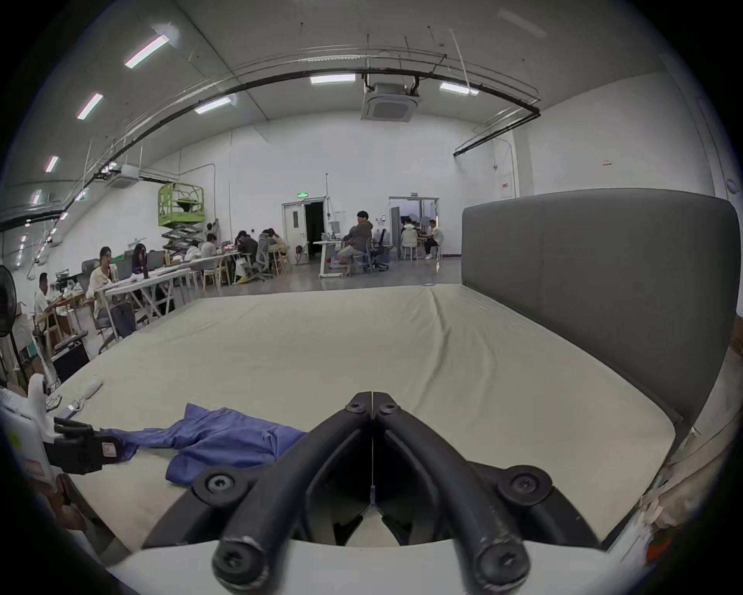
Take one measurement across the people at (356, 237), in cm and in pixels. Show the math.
Actual size ~ 109.8 cm
Edge pixels: (347, 261), (367, 212)
Size in pixels = sqrt((367 - 347)**2 + (261 - 212)**2) = 53 px
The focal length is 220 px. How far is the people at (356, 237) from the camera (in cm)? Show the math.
Depth = focal length * actual size / size in pixels = 220 * 109.8 / 53 = 455.8 cm
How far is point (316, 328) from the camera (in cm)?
82.0
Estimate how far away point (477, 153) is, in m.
6.306
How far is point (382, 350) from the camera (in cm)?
64.1
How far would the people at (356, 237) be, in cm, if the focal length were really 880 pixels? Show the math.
Depth = focal length * actual size / size in pixels = 880 * 109.8 / 53 = 1823.1 cm
